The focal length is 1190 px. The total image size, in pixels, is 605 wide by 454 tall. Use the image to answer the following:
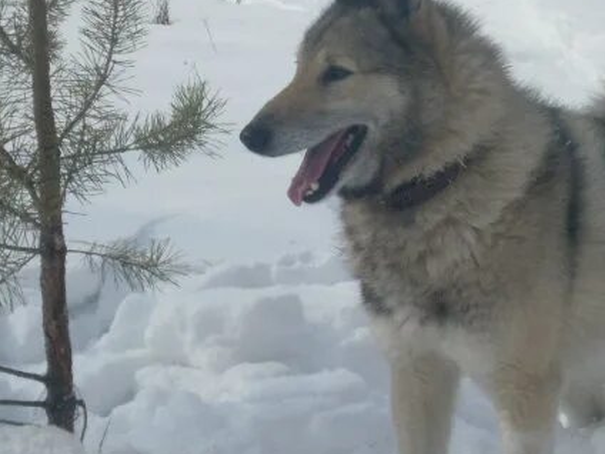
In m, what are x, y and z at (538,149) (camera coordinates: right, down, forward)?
(0.53, -0.18, 2.64)

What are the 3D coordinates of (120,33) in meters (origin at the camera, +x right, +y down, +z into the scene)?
(-0.45, -0.48, 2.93)

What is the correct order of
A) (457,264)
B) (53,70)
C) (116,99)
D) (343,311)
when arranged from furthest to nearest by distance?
(116,99), (343,311), (53,70), (457,264)

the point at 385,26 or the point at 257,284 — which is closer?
the point at 385,26

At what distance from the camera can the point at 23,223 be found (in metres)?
2.95

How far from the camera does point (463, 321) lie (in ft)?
8.29

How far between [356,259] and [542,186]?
455 millimetres

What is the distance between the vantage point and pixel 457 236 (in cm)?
255

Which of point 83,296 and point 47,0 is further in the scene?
point 83,296

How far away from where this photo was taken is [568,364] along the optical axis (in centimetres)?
269

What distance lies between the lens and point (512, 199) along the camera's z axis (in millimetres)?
2564

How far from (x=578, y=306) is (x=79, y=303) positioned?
2001 mm

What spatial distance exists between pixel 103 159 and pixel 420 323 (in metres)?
0.90

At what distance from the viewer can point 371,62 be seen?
254 centimetres

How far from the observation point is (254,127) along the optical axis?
8.22 feet

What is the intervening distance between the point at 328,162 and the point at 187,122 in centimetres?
52

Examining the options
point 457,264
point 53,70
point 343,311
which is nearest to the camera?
point 457,264

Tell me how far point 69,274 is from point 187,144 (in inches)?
51.1

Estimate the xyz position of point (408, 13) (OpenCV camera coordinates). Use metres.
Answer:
(0.23, -0.47, 2.57)

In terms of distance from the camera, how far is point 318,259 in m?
4.20

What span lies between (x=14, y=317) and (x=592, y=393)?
1849 millimetres

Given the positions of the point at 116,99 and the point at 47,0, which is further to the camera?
the point at 116,99

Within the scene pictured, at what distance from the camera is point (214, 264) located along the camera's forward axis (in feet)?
13.6
